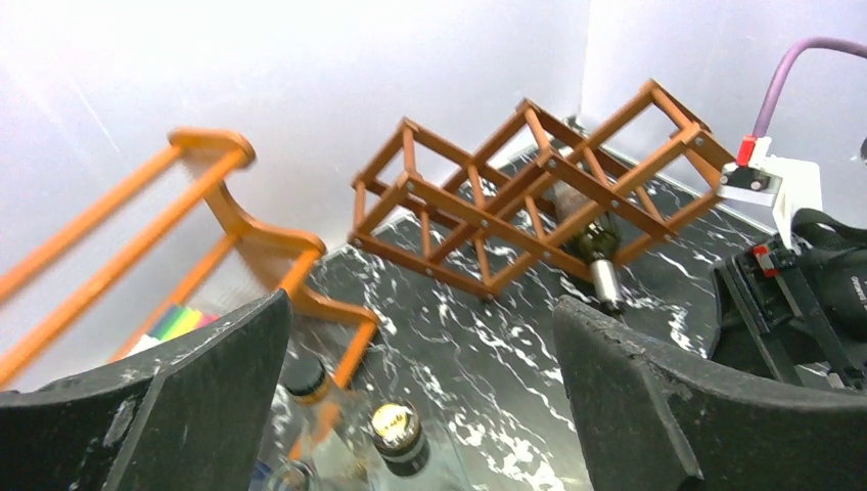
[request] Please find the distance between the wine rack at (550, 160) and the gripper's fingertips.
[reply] Around 36.0 cm
